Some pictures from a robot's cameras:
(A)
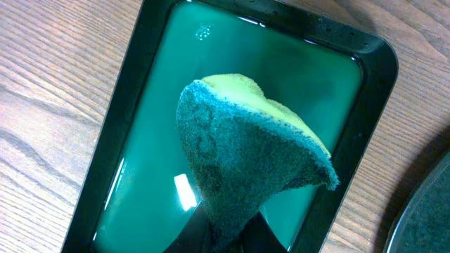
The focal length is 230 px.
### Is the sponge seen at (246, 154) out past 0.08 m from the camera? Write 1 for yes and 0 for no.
0

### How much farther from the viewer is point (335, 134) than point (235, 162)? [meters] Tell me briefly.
About 0.134 m.

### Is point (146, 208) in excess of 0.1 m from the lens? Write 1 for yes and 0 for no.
1

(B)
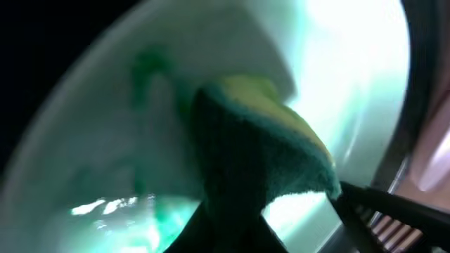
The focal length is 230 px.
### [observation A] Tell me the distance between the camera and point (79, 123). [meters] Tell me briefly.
About 0.215 m.

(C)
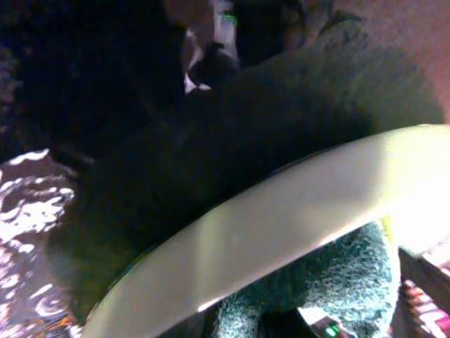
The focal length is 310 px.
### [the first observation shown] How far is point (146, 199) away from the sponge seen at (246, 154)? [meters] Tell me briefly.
Straight line: 0.180 m.

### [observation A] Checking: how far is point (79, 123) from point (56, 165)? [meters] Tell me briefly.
About 0.048 m.

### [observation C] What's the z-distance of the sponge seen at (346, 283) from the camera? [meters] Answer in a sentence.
Its depth is about 0.087 m.

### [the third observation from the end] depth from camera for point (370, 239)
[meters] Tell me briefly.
Looks like 0.204 m.

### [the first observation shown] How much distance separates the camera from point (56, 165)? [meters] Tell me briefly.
0.219 m, roughly.

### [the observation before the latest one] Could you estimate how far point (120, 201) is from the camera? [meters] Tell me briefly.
0.083 m from the camera.

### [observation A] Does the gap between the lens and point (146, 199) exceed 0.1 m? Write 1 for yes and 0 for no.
1

